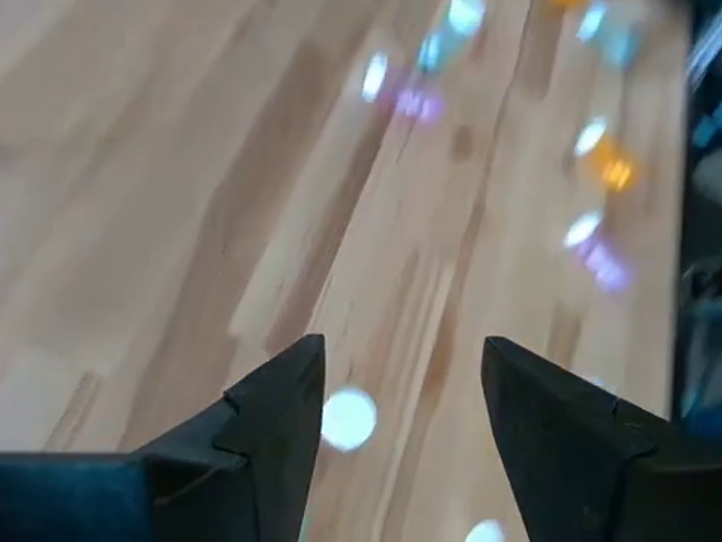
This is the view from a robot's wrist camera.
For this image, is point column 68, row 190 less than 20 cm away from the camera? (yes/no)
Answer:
no
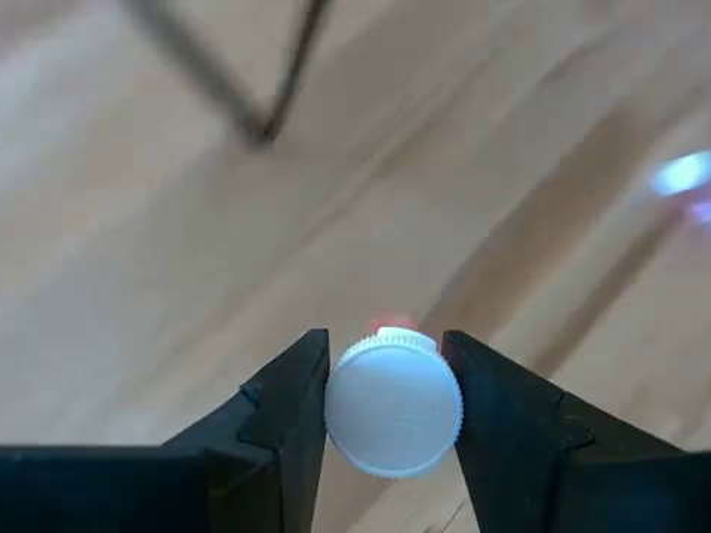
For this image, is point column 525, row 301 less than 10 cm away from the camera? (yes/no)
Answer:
no
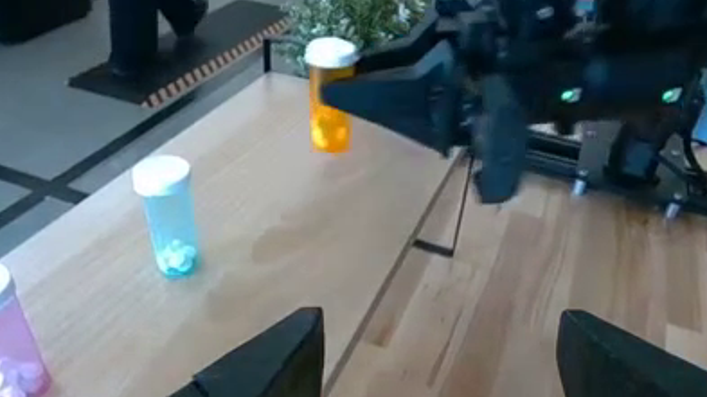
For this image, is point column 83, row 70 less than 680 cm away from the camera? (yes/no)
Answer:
yes
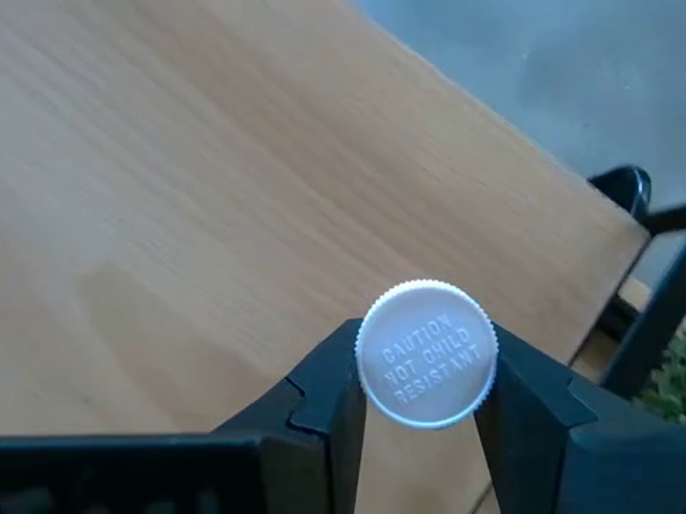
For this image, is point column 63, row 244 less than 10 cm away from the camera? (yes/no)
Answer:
no
